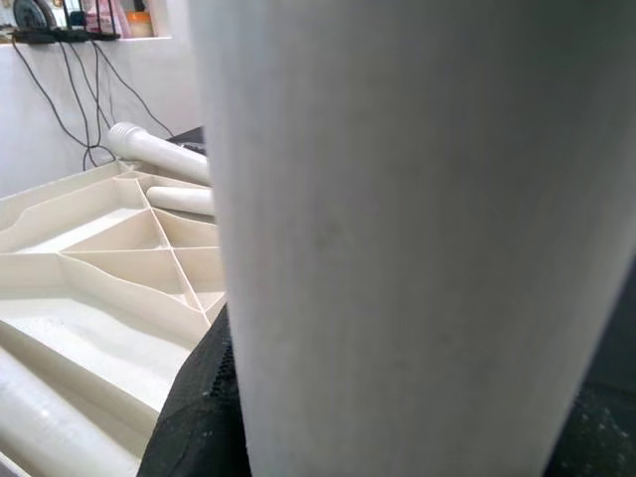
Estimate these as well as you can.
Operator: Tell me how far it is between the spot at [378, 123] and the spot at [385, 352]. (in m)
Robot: roughly 0.03 m
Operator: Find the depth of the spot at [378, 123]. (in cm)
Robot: roughly 4 cm
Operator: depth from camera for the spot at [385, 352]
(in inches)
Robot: roughly 2 in
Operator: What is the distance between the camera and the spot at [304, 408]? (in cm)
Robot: roughly 6 cm
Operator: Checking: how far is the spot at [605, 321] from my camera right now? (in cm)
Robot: roughly 6 cm
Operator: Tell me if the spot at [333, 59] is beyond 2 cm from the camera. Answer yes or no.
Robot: yes
